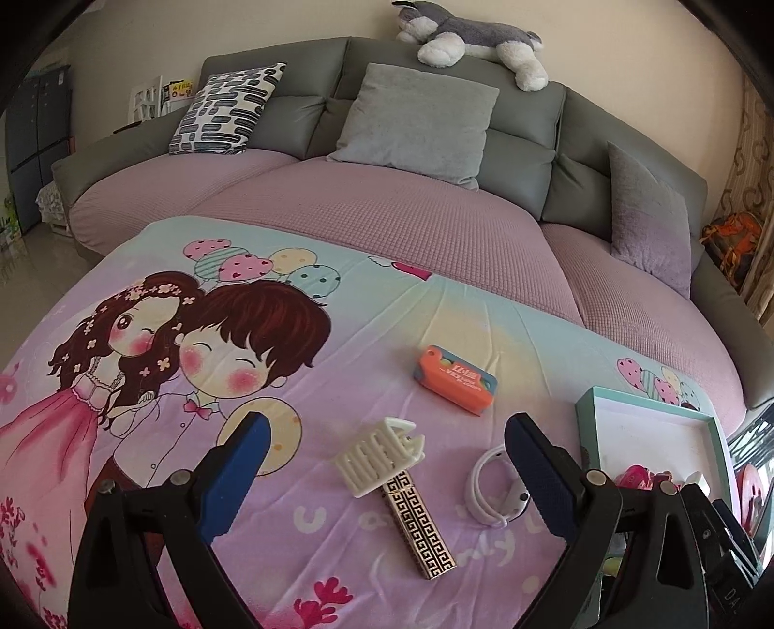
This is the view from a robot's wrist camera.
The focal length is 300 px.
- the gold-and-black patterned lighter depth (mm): 157
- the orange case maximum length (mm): 69
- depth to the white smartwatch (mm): 187
